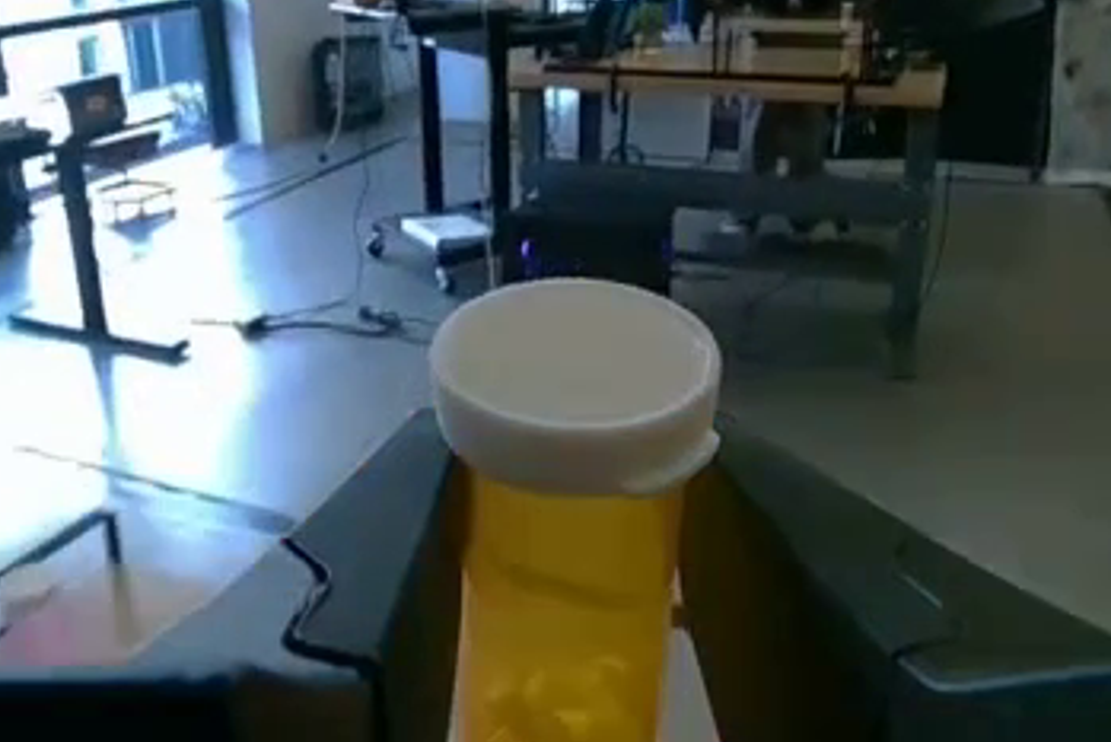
the white cap seen at column 574, row 361 how wide
[cm] Format: JSON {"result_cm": 2.5}
Estimate the camera's range to the white cap seen at column 574, row 361. [cm] Format: JSON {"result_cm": 9.3}
